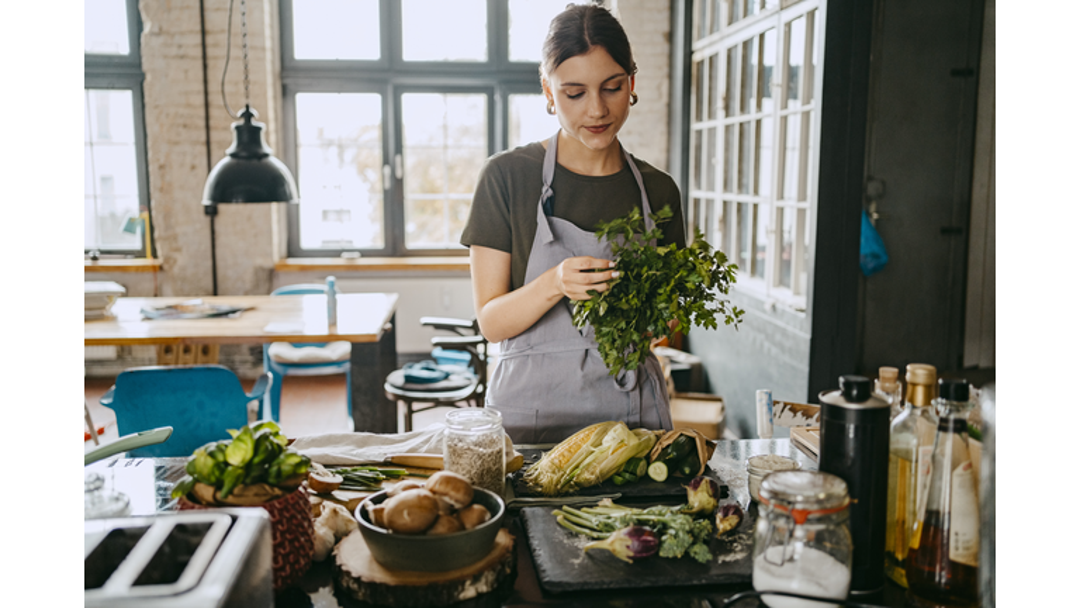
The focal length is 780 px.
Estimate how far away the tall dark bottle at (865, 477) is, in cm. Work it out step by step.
Opposite edges: (858, 375), (854, 593)
Actual span: about 29.4 cm
Span in pixels = sqrt((858 - 854)^2 + (593 - 375)^2) = 218 px
Depth = focal length * actual span / span in pixels = 780 * 29.4 / 218 = 105.2 cm
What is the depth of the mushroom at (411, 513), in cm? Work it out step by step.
Opposite edges: (383, 511), (440, 511)
Actual span: about 7.6 cm
Span in pixels = 440 - 383 = 57 px
Depth = focal length * actual span / span in pixels = 780 * 7.6 / 57 = 104.0 cm
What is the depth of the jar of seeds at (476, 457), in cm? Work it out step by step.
Opposite edges: (482, 408), (482, 488)
Actual span: about 13.8 cm
Span in pixels = 488 - 408 = 80 px
Depth = focal length * actual span / span in pixels = 780 * 13.8 / 80 = 134.6 cm
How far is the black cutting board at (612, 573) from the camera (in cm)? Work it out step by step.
Opposite edges: (530, 550), (753, 550)
Actual span: about 32.0 cm
Span in pixels = 753 - 530 = 223 px
Depth = focal length * actual span / span in pixels = 780 * 32.0 / 223 = 111.9 cm
